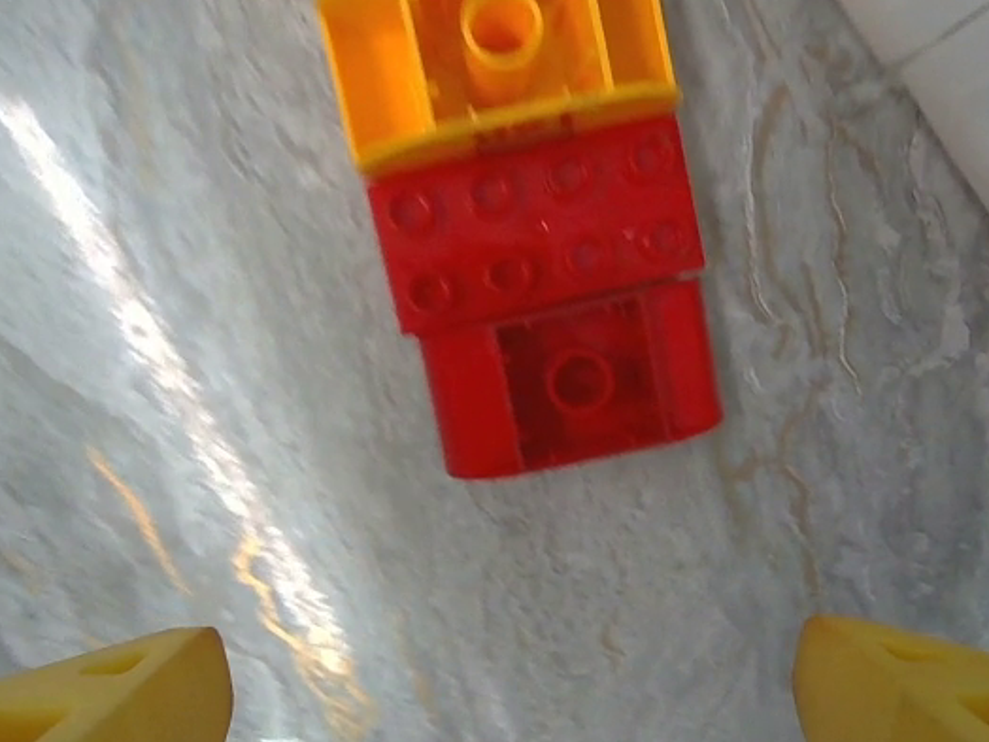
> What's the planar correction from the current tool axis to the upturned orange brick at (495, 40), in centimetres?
left 0.2 cm; up 7.1 cm
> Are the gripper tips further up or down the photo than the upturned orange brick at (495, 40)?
down
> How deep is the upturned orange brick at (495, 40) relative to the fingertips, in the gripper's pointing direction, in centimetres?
approximately 7.1 cm
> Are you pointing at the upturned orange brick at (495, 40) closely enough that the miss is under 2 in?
no
